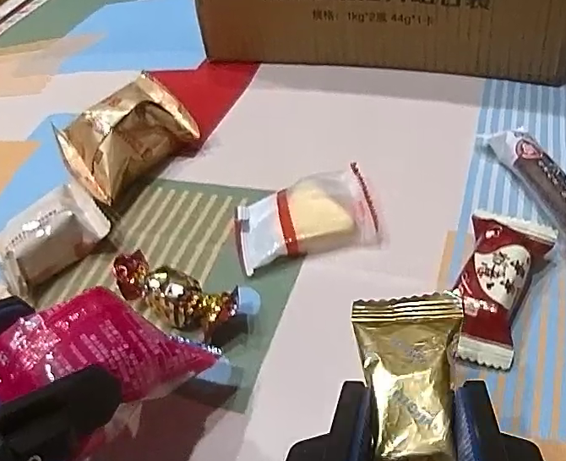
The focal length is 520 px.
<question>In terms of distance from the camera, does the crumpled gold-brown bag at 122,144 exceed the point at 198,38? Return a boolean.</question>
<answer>False</answer>
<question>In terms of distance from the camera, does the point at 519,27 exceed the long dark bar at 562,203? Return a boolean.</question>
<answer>True</answer>
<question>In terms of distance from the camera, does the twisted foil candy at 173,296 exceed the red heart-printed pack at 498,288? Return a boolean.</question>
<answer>True</answer>
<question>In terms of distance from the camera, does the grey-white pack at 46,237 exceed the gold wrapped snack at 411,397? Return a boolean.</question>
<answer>True</answer>
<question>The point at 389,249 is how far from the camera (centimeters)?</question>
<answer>21.1</answer>
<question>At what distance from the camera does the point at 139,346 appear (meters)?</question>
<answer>0.151</answer>
